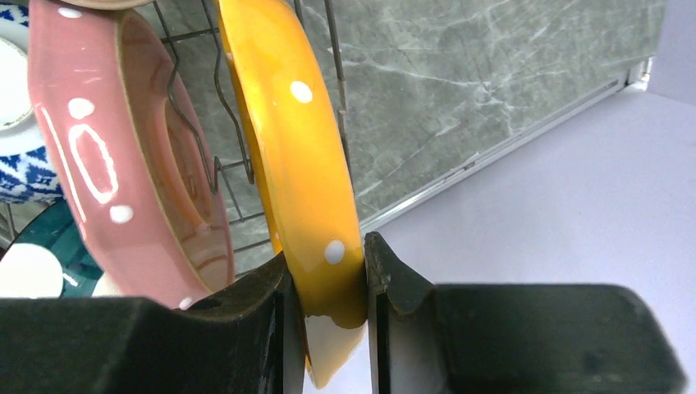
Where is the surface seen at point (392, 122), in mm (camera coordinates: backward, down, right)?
(-372, -76, 40)

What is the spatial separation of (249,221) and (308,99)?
28.9cm

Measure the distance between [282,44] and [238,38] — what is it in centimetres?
1.3

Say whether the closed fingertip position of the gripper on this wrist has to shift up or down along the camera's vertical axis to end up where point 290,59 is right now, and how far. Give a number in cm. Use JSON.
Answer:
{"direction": "up", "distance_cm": 5.9}

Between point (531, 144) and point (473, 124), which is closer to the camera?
point (473, 124)

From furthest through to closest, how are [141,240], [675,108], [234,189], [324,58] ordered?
[675,108]
[234,189]
[324,58]
[141,240]

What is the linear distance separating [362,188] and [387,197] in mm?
39

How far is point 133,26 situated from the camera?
181 millimetres

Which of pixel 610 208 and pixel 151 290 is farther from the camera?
pixel 610 208

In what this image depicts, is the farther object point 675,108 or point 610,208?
point 675,108

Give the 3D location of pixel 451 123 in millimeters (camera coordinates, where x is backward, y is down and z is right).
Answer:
(-399, -80, 108)

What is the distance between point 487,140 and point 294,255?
0.39 metres

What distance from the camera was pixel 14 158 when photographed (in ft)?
0.59

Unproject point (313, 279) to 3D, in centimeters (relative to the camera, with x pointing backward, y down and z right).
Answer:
(-10.1, 2.4, -1.2)

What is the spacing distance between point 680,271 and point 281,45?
1.300 ft

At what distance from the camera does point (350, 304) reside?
0.11 m

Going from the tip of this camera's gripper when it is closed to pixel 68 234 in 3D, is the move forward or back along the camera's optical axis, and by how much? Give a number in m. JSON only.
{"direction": "forward", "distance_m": 0.061}

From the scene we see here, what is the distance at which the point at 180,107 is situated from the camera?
0.769 feet

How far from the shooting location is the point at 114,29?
0.15m

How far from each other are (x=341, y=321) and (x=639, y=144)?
0.49m

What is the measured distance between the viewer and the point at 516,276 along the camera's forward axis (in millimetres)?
371

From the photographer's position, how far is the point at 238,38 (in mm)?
101

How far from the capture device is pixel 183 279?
0.16m

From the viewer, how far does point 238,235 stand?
0.38 metres

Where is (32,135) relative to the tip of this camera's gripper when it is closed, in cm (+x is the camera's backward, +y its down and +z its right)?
(-3.1, -5.0, -15.9)

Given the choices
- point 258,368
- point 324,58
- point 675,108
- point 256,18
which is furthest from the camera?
point 675,108

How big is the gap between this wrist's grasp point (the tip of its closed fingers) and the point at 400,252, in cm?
31.6
